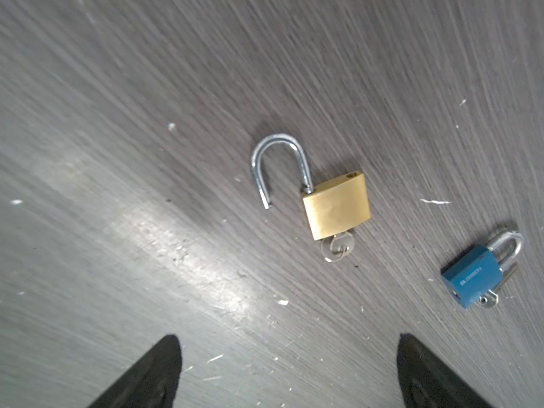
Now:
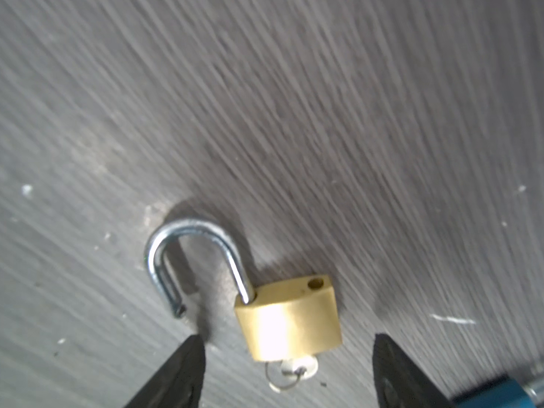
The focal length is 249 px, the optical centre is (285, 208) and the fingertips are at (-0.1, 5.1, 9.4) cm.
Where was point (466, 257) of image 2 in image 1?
[438, 153]
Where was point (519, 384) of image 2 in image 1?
[482, 246]
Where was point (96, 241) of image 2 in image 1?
[211, 161]
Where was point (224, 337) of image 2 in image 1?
[290, 231]
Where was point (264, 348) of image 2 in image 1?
[320, 227]
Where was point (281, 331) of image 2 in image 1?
[332, 209]
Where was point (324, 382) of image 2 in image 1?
[357, 264]
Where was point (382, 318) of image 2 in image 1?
[391, 205]
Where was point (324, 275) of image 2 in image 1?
[355, 171]
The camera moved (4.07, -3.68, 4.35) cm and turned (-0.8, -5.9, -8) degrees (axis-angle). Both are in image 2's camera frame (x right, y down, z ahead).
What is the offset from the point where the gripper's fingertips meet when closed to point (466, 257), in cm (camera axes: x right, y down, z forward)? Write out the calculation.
Same point in image 1: (438, 153)
Lens distortion: small, but non-square pixels can throw off triangulation
Estimated depth ≈ 9.6 cm
Right of the camera = (x - centre x) × depth / focal length = (466 - 285) × 9.6 / 249 = 7.0 cm
Down from the camera = (y - centre y) × depth / focal length = (257 - 208) × 9.6 / 249 = 1.9 cm
Offset = (right, down, depth) - fingertips = (7.0, 1.9, 9.6) - (-0.1, 5.1, 9.4) = (7.1, -3.2, 0.2) cm
Between the fingers? no
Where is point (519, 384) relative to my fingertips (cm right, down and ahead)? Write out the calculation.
Same point in image 1: (482, 246)
Lens distortion: small
Corrected for the turn = (482, 246) rotated by (0.8, 5.9, 8) degrees = (519, 277)
Parallax in y = 277 - 384 = -107 px
Pixels from centre = 277 - 208 = 69 px
Depth = (focal length × move down - pixels from centre × move ahead) / parallax = (249 × (-3.68) - 69 × 4.35) / (-107) = (-916.32 - 300.15) / (-107) = -1216.47 / (-107) = 11.4 cm
Right of the camera ≈ 10.7 cm
Down from the camera ≈ 7.6 cm
Offset = (right, down, depth) - fingertips = (10.7, 7.6, 11.4) - (-0.1, 5.1, 9.4) = (10.8, 2.5, 2.0) cm
Between the fingers? no
